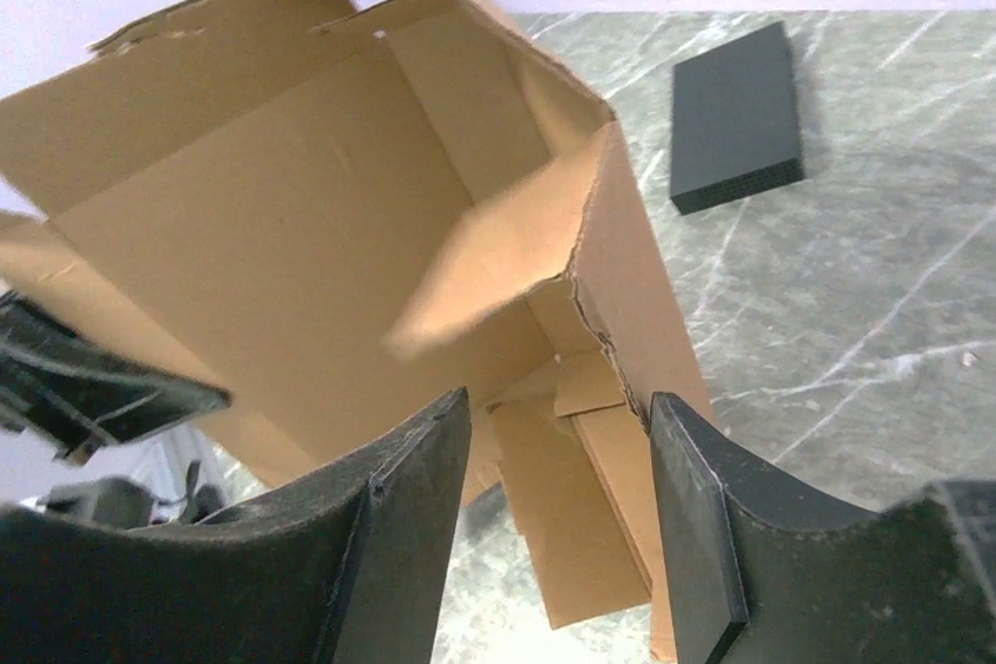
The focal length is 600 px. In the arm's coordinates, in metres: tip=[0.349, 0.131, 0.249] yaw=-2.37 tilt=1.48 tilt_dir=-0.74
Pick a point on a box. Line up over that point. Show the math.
Box: pixel (342, 234)
Where the gripper would land: (808, 580)
Error right in the image ≈ -0.167 m
Error up in the image ≈ 0.158 m
Image right, in the arm's axes = (cos(yaw), sin(yaw)) = (cos(-2.37), sin(-2.37)) = (-0.717, -0.697)
Image up, in the arm's axes = (-sin(yaw), cos(yaw)) = (0.697, -0.717)
Move = error right × image right + error up × image up = -0.167 × (-0.717, -0.697) + 0.158 × (0.697, -0.717) = (0.230, 0.003) m
Target = tip + move = (0.349, 0.131) + (0.230, 0.003) = (0.579, 0.134) m
Length of the move = √(0.230² + 0.003²) = 0.230 m
Lined up to begin with (within 0.02 m)? 0.230 ≥ 0.02, so no
